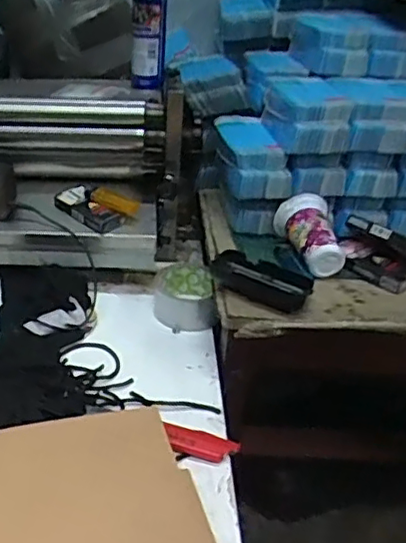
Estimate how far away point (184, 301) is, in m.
0.780
